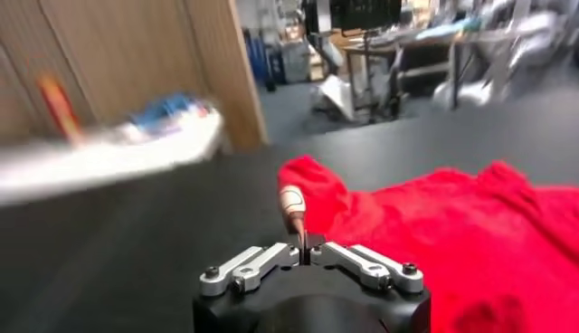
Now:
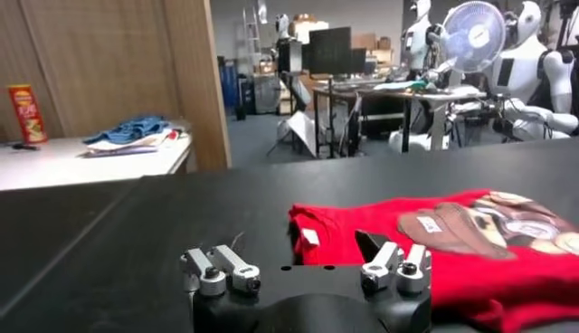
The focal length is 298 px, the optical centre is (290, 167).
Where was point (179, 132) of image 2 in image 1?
[208, 109]
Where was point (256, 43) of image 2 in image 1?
[280, 9]
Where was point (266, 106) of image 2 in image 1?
[296, 74]
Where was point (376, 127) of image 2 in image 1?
[421, 81]
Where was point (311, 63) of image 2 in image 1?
[342, 17]
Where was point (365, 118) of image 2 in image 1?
[407, 73]
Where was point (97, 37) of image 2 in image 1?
[114, 17]
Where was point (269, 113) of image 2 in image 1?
[300, 81]
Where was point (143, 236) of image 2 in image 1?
[173, 235]
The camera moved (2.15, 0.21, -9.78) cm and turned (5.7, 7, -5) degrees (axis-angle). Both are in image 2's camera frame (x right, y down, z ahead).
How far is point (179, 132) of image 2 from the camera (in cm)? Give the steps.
Match in image 1: (208, 109)
Lens distortion: small
Without the rotation = (208, 109) rotated by (-5.7, -7, 5) degrees = (173, 129)
Disparity in x = 173 - 179 = -6 px, too small to triangulate
Estimated depth ~ 103.9 cm
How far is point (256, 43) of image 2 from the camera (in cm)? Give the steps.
Match in image 1: (280, 9)
Lens distortion: small
Without the rotation = (280, 9) rotated by (-5.7, -7, 5) degrees = (257, 42)
Disparity in x = 257 - 256 = 1 px, too small to triangulate
Estimated depth ~ 705.1 cm
